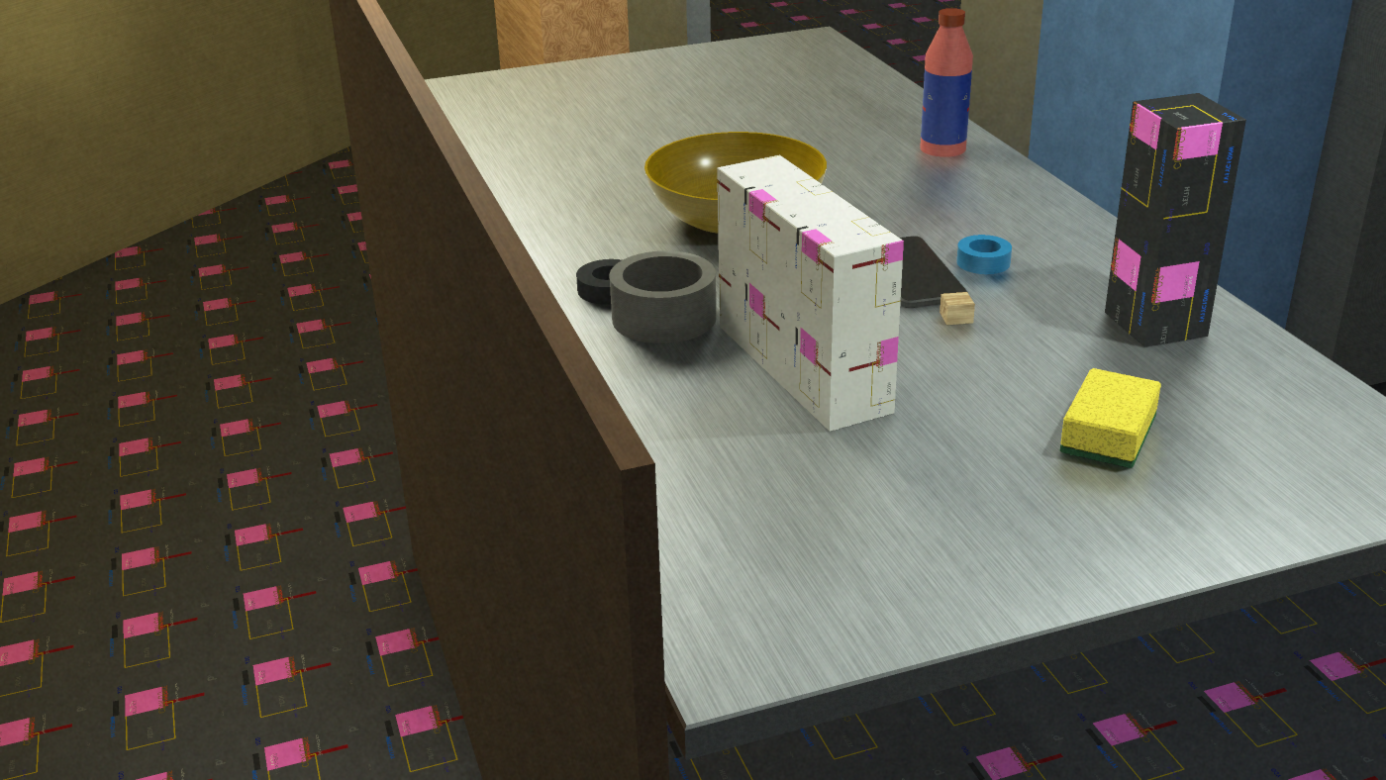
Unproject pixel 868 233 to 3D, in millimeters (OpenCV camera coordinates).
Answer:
(142, -127, 1184)

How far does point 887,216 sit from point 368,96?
618mm

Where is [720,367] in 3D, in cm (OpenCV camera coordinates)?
(2.5, -2.0, 132.9)

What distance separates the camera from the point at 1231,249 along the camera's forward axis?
2.714 meters

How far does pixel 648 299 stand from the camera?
1348mm

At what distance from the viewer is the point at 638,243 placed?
1561mm

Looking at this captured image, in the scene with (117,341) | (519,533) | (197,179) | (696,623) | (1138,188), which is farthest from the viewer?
(197,179)

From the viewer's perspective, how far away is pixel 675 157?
164.3cm

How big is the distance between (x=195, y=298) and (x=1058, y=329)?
7.864ft

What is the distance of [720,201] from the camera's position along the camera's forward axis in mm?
1323

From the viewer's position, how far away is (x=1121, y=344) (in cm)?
134.7

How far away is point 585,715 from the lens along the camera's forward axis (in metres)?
1.076

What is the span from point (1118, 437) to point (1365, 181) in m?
1.702

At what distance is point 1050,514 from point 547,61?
1630 mm

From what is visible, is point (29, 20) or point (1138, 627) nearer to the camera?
point (1138, 627)

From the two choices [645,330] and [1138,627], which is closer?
[1138,627]

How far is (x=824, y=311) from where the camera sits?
118.6 cm
